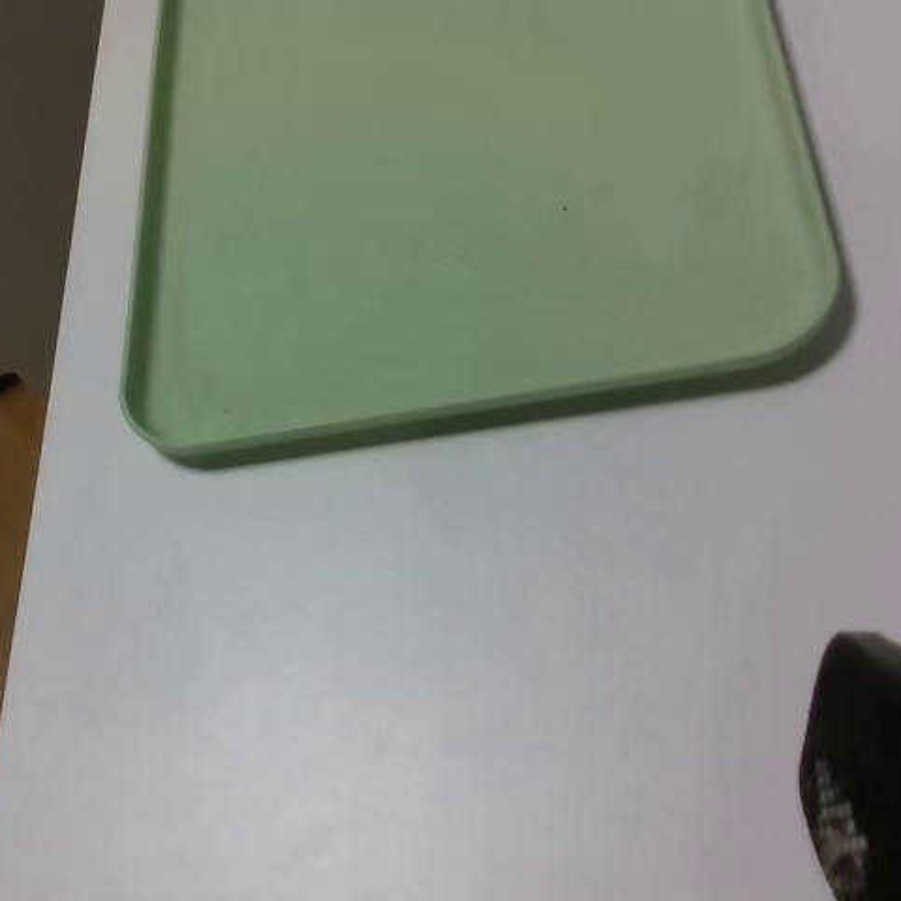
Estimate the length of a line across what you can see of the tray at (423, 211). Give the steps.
Actual size: about 25.6 cm
Edges: (139, 229), (830, 229)
Apparent size = 830 - 139 = 691 px
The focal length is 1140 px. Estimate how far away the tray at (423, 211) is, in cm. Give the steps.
Depth = focal length * actual size / apparent size = 1140 * 25.6 / 691 = 42.2 cm
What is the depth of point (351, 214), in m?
0.45
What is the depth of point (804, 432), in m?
0.35
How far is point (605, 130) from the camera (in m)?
0.43
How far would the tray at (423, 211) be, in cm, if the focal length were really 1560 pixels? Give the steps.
Depth = focal length * actual size / apparent size = 1560 * 25.6 / 691 = 57.8 cm
